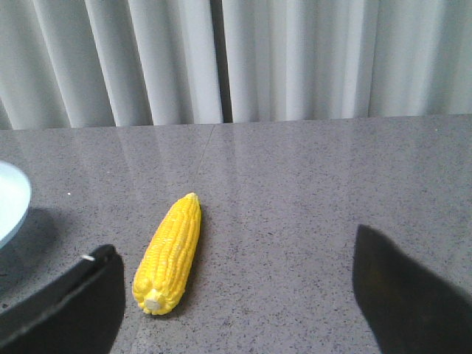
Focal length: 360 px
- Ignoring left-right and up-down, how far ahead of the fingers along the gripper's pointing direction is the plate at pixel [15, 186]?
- 0.306 meters
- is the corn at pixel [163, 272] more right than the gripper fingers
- No
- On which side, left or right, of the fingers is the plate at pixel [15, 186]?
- Left
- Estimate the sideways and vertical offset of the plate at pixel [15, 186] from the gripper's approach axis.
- Left: 0.267 meters, then down: 0.104 meters
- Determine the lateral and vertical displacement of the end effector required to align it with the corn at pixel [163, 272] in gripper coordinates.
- Left: 0.071 meters, then down: 0.142 meters
